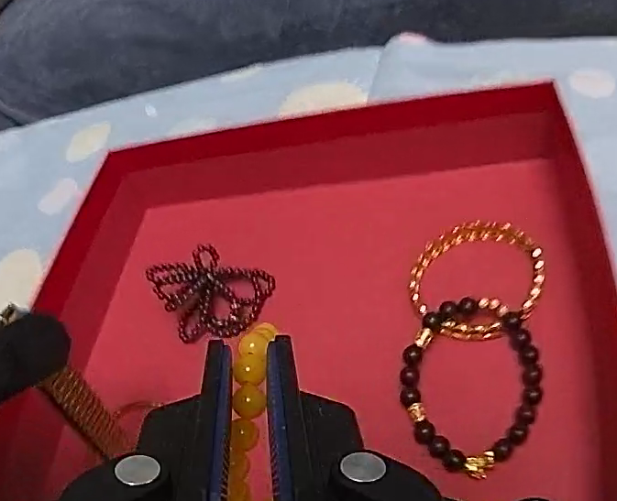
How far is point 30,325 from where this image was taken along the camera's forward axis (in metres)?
0.139

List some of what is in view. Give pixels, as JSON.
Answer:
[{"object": "yellow bead bracelet", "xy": [247, 401]}, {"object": "gold twisted bangle", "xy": [479, 282]}, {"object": "dark bead bracelet", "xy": [469, 392]}, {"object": "dark red bead string", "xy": [213, 291]}]

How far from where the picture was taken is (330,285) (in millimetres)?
259

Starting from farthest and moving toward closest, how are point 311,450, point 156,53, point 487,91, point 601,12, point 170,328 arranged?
point 156,53
point 601,12
point 170,328
point 487,91
point 311,450

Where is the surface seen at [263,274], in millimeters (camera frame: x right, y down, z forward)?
(-21, 11, 270)

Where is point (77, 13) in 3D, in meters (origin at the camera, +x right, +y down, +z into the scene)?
(-0.376, -0.392, 0.825)

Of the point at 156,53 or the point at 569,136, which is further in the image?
the point at 156,53

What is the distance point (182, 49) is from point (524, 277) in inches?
27.78

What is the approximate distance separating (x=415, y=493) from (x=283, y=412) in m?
0.030

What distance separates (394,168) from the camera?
28.3 centimetres

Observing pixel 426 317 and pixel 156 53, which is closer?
pixel 426 317

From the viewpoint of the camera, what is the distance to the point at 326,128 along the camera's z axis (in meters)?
0.270

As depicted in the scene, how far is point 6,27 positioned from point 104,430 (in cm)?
99.0

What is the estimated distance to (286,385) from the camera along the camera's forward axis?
0.101 m

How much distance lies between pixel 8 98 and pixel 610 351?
3.299ft

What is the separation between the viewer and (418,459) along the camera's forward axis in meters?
0.195

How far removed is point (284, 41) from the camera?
30.25 inches

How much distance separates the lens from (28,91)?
875 mm
